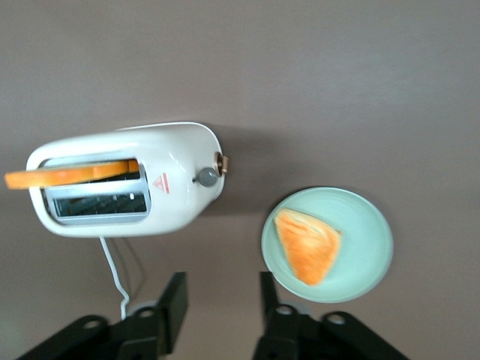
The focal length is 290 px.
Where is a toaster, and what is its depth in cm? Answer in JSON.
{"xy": [154, 199], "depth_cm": 33.7}
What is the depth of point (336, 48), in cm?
41.5
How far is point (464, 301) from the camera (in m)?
0.468
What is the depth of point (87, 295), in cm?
59.5
